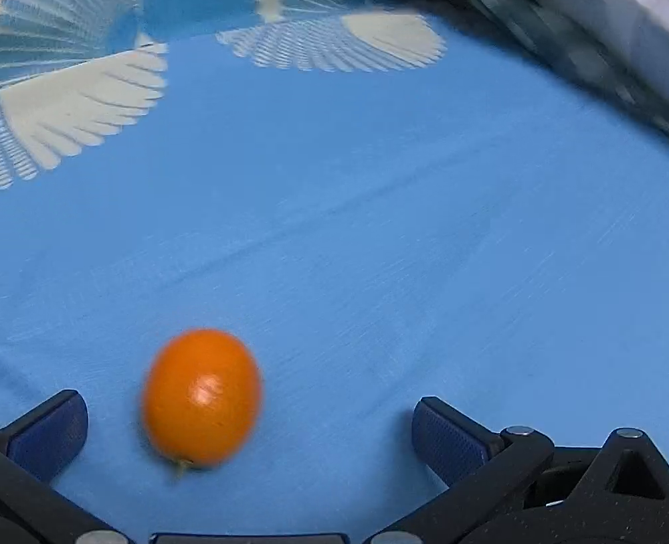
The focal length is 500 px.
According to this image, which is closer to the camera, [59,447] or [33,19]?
[59,447]

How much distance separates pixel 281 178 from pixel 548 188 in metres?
0.152

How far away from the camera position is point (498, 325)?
0.180m

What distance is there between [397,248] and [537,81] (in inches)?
12.20

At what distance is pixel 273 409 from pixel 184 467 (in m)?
0.032

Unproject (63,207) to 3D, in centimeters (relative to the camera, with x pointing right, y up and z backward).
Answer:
(-12.3, 3.0, -20.4)

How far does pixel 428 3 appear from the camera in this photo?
55.1cm

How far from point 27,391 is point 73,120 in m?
0.196

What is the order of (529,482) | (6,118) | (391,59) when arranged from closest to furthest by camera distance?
(529,482), (6,118), (391,59)

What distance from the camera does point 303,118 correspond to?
0.946ft

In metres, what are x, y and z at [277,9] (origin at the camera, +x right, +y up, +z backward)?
(-0.050, 0.271, -0.465)

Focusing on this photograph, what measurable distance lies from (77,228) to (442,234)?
0.520 ft

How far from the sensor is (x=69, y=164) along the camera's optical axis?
23.2cm

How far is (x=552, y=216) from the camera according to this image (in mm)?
244

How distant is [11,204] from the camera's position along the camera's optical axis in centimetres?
20.3

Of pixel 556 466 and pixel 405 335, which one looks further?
pixel 405 335

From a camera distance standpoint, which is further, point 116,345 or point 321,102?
point 321,102

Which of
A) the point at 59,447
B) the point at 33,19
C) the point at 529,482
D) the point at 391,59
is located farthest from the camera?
the point at 391,59

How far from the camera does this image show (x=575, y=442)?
14.4 cm

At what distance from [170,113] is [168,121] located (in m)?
0.012

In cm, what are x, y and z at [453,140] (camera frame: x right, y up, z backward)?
(7.3, 7.8, -29.0)

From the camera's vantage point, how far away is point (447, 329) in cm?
17.5

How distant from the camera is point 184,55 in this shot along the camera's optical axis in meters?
0.344
